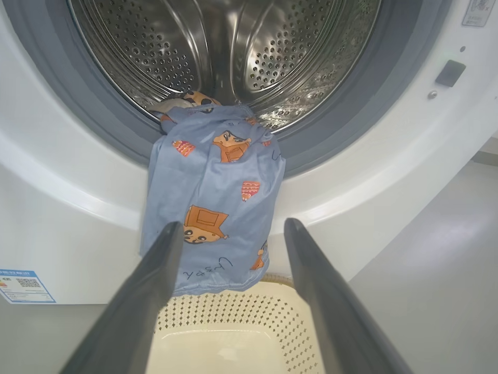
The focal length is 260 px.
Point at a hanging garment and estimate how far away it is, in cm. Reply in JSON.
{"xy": [215, 197], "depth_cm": 24.7}
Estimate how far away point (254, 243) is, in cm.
28.1
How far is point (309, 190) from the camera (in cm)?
31.9
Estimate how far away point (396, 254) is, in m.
0.675
